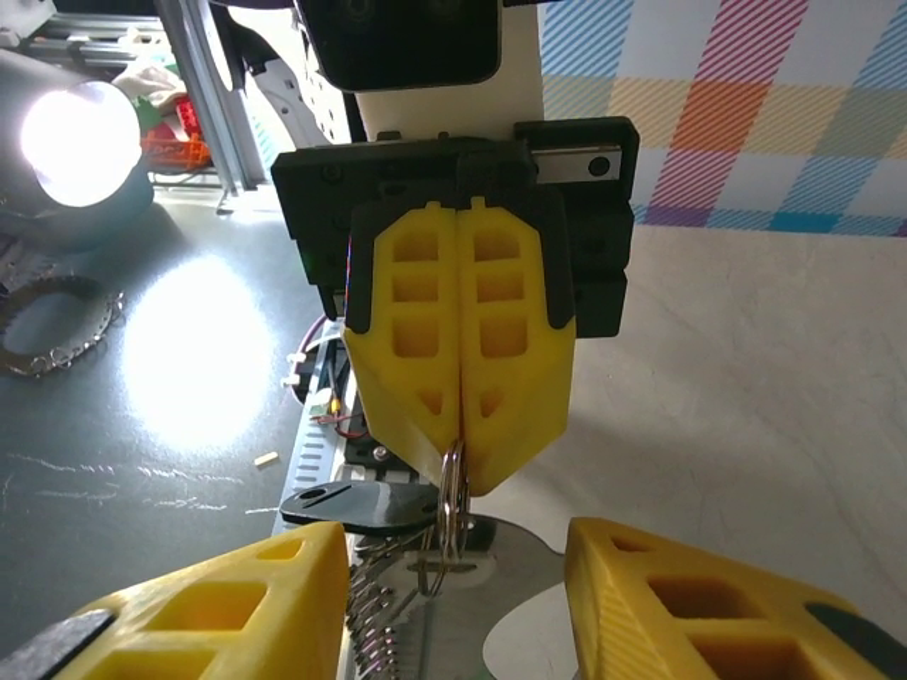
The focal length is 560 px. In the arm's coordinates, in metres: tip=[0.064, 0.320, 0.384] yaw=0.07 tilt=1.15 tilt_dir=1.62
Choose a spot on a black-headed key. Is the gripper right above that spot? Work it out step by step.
Black-headed key: at (355, 503)
Going straight down, the gripper lands: below the image
Gap right in the image: about -0.021 m
Gap up in the image: about 0.017 m
Image right, in the arm's axes = (cos(yaw), sin(yaw)) = (cos(0.07), sin(0.07)) = (0.998, 0.070)
Image up, in the arm's axes = (-sin(yaw), cos(yaw)) = (-0.070, 0.998)
Move = gap right * image right + gap up * image up = -0.021 * (0.998, 0.070) + 0.017 * (-0.070, 0.998) = (-0.022, 0.015) m
Goal = tip + move = (0.064, 0.320) + (-0.022, 0.015) = (0.042, 0.335) m
Distance to move = sqrt((-0.022)^2 + 0.015^2) = 0.027 m
Lined up (within 0.02 m)? 0.027 >= 0.02, so no
